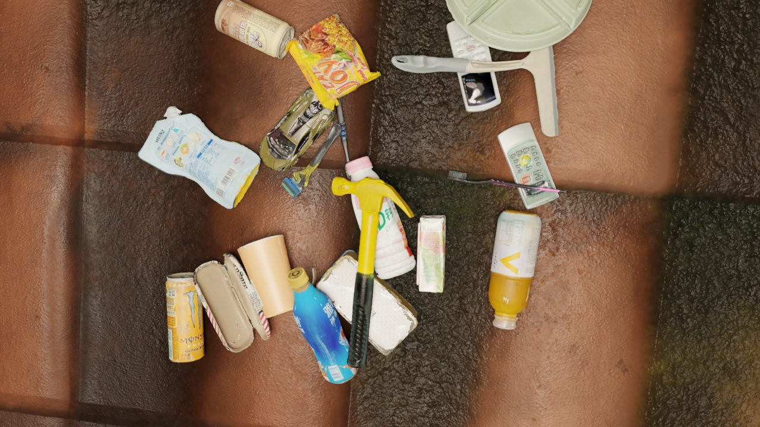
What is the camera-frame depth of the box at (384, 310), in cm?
90.4
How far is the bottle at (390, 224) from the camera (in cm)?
88.5
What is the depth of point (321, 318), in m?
0.836
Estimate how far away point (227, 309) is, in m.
0.877
